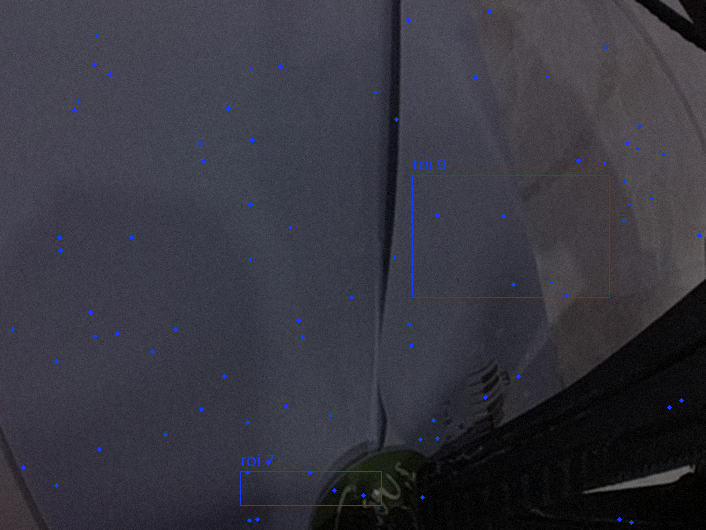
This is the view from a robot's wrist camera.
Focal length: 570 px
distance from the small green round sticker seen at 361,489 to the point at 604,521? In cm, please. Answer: 4.7 centimeters
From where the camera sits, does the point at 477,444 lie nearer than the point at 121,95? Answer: no
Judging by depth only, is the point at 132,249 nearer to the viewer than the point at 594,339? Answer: yes
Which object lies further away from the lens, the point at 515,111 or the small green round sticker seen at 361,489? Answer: the point at 515,111
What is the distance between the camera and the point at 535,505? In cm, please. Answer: 8.6 centimeters
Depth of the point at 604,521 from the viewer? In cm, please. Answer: 9.3 centimeters
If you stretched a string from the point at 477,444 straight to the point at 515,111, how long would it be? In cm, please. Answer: 7.7 centimeters
